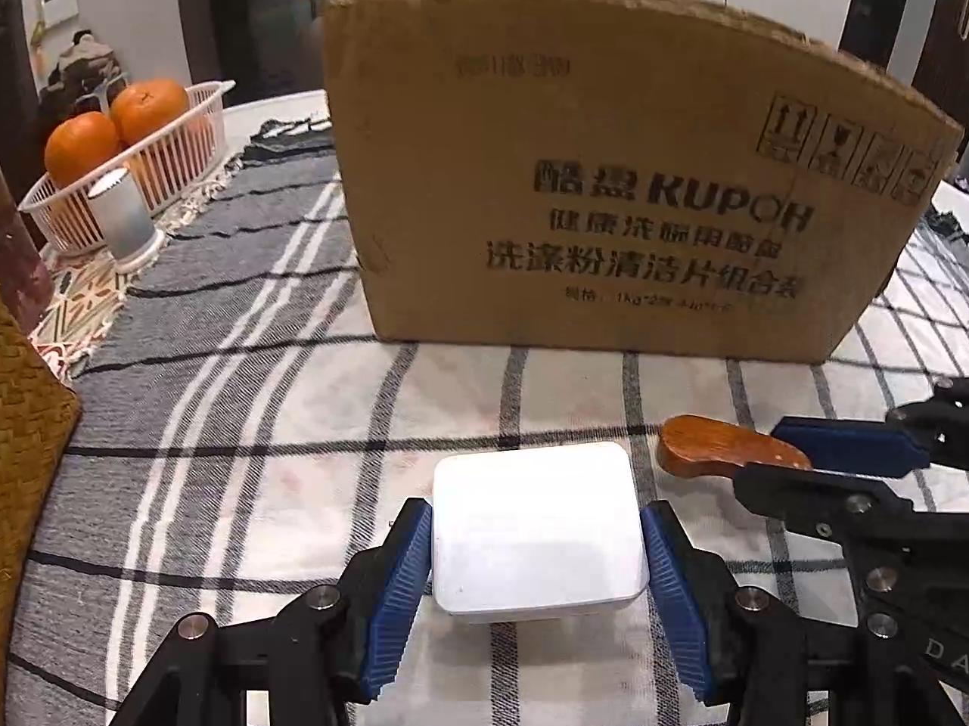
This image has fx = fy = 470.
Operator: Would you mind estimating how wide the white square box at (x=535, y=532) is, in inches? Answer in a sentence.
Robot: The true width of the white square box at (x=535, y=532) is 2.1 in.
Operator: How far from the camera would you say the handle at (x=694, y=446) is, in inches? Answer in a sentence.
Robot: In camera coordinates, the handle at (x=694, y=446) has a depth of 5.8 in.
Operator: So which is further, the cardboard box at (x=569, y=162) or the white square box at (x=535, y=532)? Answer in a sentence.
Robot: In this photo, of the cardboard box at (x=569, y=162) and the white square box at (x=535, y=532), the more distant one is the cardboard box.
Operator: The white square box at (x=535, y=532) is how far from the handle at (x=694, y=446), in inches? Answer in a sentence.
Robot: The handle at (x=694, y=446) and the white square box at (x=535, y=532) sit about 2.6 in from each other.
